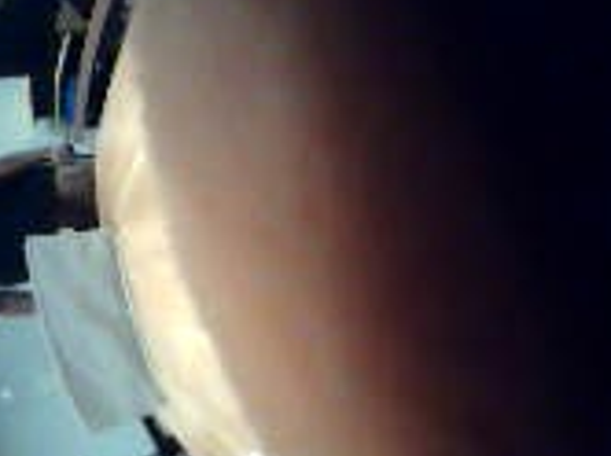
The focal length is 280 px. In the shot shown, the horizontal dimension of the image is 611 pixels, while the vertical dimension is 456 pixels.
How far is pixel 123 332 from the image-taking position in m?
0.411

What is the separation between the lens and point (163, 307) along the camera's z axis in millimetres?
247

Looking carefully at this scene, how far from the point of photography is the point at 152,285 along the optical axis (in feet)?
0.867

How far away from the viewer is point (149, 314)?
0.319m

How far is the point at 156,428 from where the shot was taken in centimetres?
204.8

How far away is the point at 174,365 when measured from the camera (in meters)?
0.277

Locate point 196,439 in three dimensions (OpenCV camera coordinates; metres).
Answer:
(-0.177, 0.306, 0.340)

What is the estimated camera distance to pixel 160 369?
37.3cm

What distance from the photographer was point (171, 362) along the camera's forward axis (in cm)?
29.0

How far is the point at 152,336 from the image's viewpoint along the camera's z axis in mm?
341

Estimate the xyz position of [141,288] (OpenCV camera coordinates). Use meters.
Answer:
(-0.205, 0.071, 0.322)
